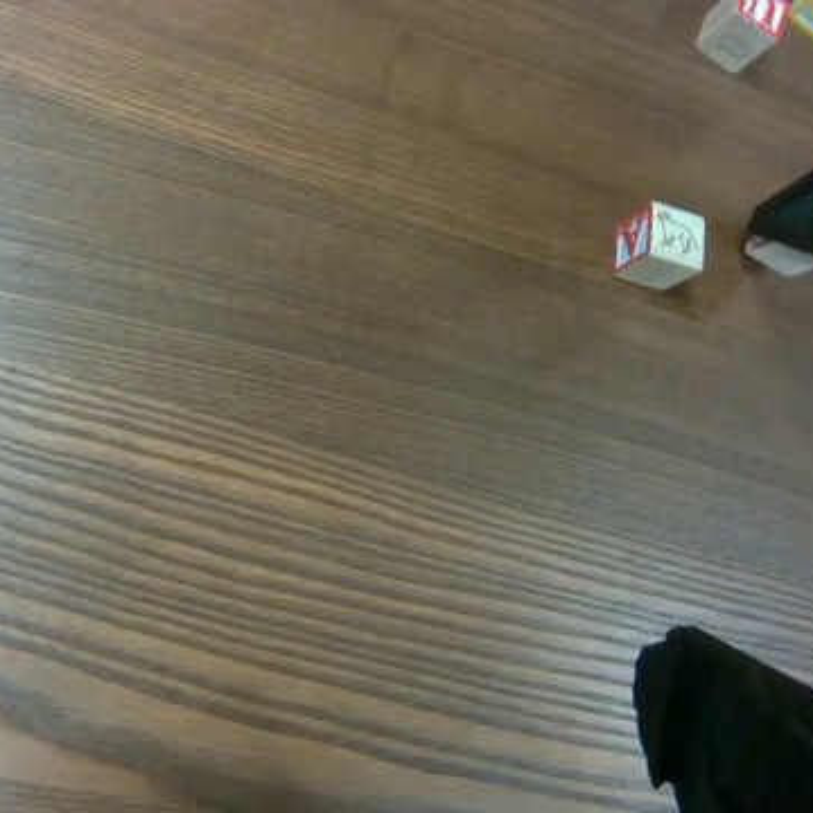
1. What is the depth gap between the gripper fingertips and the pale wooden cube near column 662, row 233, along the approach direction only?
The forward offset of the pale wooden cube near column 662, row 233 from the gripper's fingertips along the gripper's pointing direction is 0.279 m.
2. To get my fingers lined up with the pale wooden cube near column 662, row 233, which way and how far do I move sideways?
Laterally, the pale wooden cube near column 662, row 233 lies away from the gripper tips by 0.170 m to the right.
